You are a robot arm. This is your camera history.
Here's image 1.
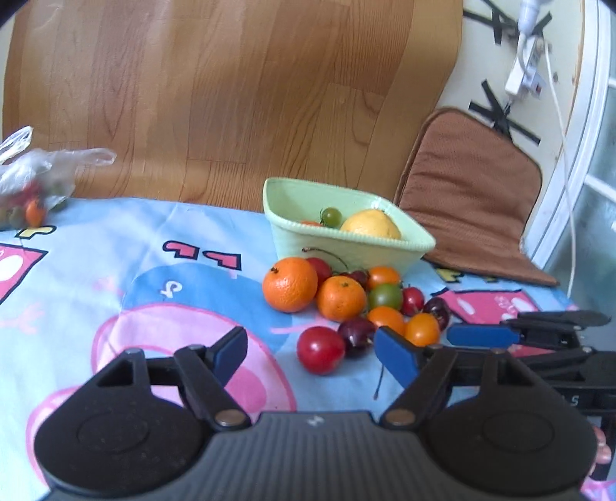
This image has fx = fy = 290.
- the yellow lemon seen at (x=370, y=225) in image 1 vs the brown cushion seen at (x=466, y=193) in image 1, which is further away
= brown cushion
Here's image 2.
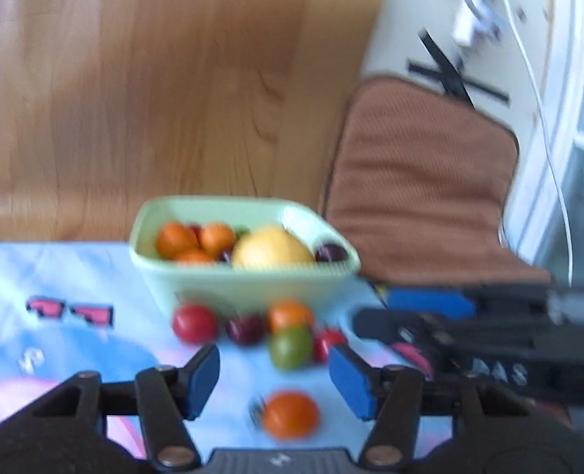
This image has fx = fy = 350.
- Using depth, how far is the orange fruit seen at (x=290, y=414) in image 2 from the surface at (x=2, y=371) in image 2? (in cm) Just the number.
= 17.9
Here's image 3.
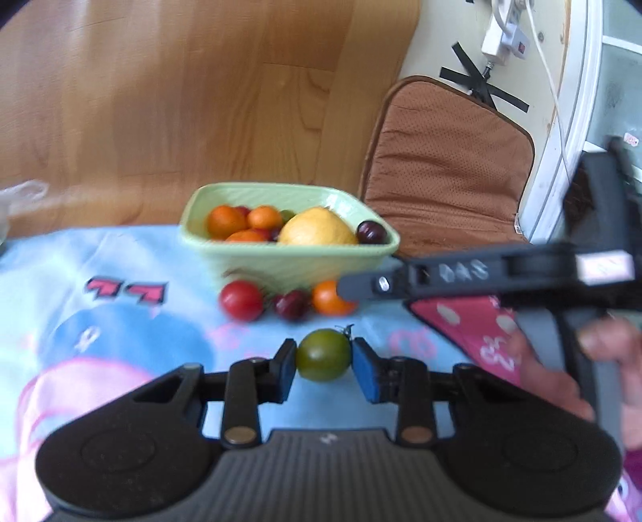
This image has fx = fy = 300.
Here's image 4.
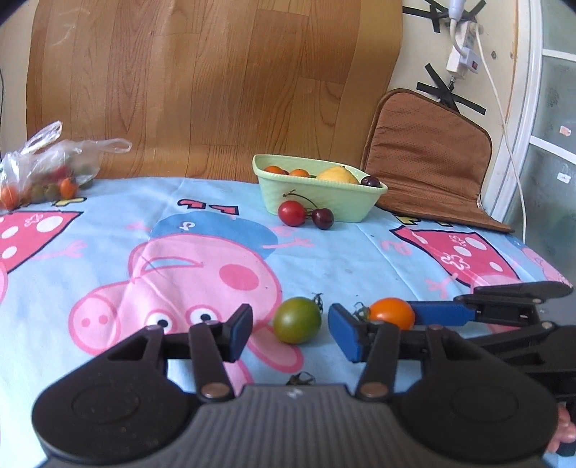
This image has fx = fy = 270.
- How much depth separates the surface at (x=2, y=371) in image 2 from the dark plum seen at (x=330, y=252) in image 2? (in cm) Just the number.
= 11.5
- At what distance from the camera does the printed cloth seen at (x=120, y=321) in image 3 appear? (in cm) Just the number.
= 16.8
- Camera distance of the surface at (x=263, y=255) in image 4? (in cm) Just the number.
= 23.6
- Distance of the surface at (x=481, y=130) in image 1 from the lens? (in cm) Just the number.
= 38.8
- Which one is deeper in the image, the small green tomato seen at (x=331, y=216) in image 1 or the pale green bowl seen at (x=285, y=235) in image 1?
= small green tomato
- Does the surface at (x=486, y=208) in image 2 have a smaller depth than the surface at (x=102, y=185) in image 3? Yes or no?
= No
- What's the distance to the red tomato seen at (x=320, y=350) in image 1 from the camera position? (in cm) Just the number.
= 16.1
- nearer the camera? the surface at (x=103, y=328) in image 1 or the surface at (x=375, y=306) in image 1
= surface at (x=103, y=328) in image 1
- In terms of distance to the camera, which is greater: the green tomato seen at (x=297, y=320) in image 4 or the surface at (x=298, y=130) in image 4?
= surface at (x=298, y=130) in image 4
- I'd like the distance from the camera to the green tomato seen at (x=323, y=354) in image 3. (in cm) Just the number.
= 14.4
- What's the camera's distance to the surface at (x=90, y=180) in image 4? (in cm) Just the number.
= 34.4
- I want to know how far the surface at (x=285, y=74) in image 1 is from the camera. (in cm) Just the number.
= 30.9
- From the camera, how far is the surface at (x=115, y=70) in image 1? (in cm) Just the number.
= 25.2
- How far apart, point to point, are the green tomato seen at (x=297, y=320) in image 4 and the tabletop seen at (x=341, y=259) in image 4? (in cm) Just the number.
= 11.8
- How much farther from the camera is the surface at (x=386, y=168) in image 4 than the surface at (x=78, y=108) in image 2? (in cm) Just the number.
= 18.8
